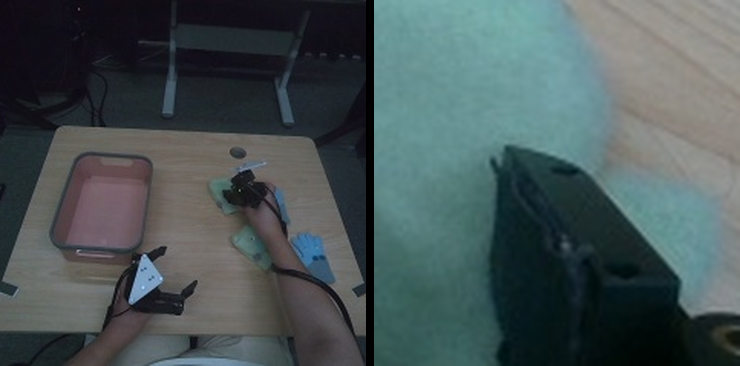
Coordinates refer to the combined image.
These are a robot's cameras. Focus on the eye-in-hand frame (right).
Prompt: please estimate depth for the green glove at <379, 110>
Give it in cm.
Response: 9.7 cm

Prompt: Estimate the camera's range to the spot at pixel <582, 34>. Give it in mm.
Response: 145 mm

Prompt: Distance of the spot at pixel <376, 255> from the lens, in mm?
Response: 98 mm

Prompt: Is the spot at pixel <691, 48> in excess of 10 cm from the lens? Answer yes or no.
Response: Yes

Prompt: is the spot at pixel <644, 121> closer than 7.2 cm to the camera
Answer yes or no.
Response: No

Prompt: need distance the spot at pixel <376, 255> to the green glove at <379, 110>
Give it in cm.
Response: 1.8 cm

